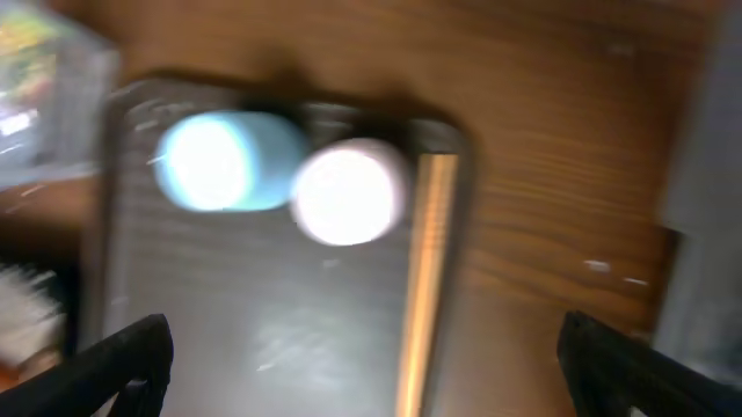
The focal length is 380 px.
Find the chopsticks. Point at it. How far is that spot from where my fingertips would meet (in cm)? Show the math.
Where the fingertips would meet: pixel (366, 345), depth ~ 9.5 cm
Chopsticks: pixel (423, 278), depth ~ 30.0 cm
Ahead = object depth - fingertip depth = 30.0 - 9.5 = 20.5 cm
Right of the fingertips ~ 4.5 cm
Down from the fingertips ~ 2.2 cm
Total distance = sqrt(ahead**2 + right**2 + down**2) = sqrt(20.5**2 + 4.5**2 + 2.2**2) = 21.1 cm
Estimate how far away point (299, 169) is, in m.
0.284
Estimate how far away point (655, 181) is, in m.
0.278
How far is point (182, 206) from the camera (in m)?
0.312
